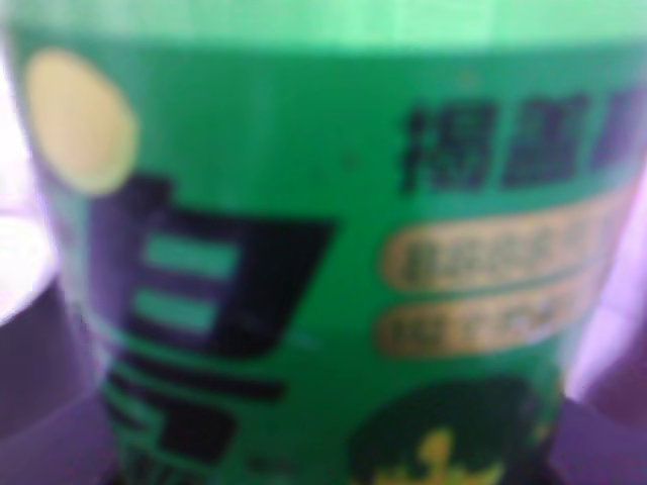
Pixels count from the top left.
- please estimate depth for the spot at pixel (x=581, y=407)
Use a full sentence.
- From the viewpoint of this photo, the spot at pixel (x=581, y=407) is 7.2 centimeters away.
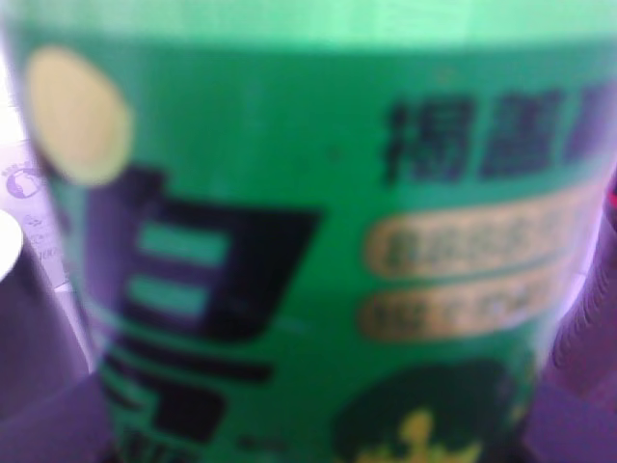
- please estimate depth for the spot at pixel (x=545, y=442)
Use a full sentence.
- From the viewpoint of this photo, the spot at pixel (x=545, y=442) is 5.7 centimeters away.
